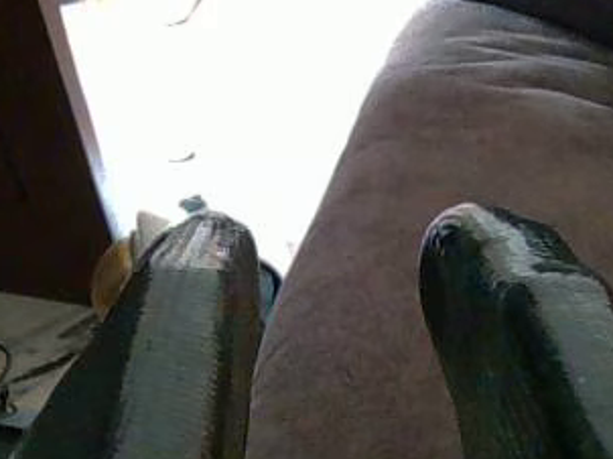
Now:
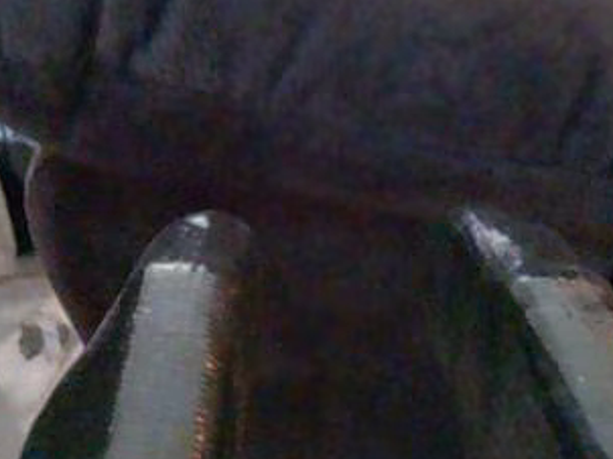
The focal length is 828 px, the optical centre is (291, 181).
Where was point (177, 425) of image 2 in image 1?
on the gripper
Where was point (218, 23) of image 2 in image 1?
out of view
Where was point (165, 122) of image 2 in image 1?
out of view
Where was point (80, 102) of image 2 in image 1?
out of view
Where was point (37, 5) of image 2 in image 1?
out of view
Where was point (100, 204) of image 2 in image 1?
out of view
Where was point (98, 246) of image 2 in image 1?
out of view
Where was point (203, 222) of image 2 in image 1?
on the gripper
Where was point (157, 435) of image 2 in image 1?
on the gripper
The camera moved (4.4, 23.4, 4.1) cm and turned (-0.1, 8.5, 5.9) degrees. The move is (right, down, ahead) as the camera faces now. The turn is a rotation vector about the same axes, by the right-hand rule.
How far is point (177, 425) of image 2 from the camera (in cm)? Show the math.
Match in image 1: it moves with the camera, so can't triangulate
Depth by eye ≈ 6.0 cm
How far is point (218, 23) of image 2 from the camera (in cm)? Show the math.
Match in image 1: out of view, so can't triangulate
Depth by eye ≈ 21.9 cm
